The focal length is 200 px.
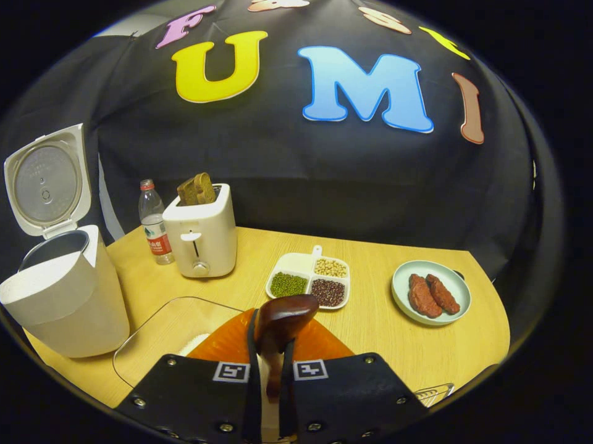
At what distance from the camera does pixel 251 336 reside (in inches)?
3.70

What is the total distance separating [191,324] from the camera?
0.245m

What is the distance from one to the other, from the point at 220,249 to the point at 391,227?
45.7 centimetres

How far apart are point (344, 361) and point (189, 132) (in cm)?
64.5

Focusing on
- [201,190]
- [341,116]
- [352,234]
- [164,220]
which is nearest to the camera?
[164,220]

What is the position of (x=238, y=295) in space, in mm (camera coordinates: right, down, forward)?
(-103, 155, 332)

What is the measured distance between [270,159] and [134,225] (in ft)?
1.912

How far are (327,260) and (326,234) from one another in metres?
0.147

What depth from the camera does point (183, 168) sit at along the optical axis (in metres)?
0.522

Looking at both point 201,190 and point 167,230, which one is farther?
point 201,190

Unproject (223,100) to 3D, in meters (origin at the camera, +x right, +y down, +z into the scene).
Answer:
(-0.185, -0.386, 0.427)

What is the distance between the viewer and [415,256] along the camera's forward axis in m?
0.444

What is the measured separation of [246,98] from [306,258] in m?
0.491

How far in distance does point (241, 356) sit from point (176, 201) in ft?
1.227

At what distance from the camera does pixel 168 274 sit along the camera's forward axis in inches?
14.17

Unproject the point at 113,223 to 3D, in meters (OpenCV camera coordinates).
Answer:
(-0.717, 0.002, 0.537)

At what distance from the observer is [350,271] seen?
406mm

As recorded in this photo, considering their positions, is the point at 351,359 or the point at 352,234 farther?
the point at 352,234

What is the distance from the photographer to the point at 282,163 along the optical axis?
0.495 m

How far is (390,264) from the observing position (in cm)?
42.3

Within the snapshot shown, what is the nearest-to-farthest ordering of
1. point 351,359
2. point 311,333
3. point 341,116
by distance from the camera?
point 351,359
point 311,333
point 341,116

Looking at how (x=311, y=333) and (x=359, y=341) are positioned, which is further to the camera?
(x=359, y=341)

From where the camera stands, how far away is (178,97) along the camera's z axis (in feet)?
1.363
